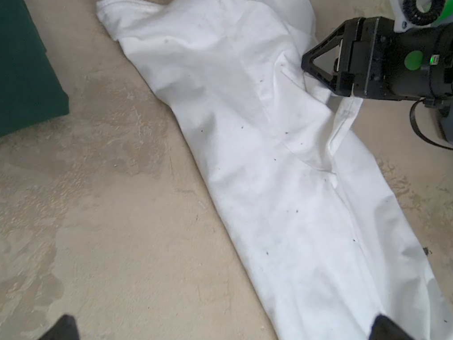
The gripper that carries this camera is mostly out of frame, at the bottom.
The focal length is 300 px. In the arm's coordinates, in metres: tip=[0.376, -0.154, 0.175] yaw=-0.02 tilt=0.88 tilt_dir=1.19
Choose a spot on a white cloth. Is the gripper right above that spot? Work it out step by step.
White cloth: pixel (331, 252)
Where the gripper would land: (139, 297)
Gap right in the picture ~ 0.187 m
Gap up in the picture ~ 0.034 m
Picture right, in the arm's axes = (cos(yaw), sin(yaw)) = (cos(-0.02), sin(-0.02)) = (1.000, -0.020)
Picture up, in the arm's axes = (-sin(yaw), cos(yaw)) = (0.020, 1.000)
Move = gap right * picture right + gap up * picture up = 0.187 * (1.000, -0.020) + 0.034 * (0.020, 1.000) = (0.188, 0.030) m
Goal = tip + move = (0.376, -0.154) + (0.188, 0.030) = (0.564, -0.124) m
Length of the move = sqrt(0.188**2 + 0.030**2) = 0.190 m
Lined up (within 0.02 m)? 0.190 >= 0.02, so no
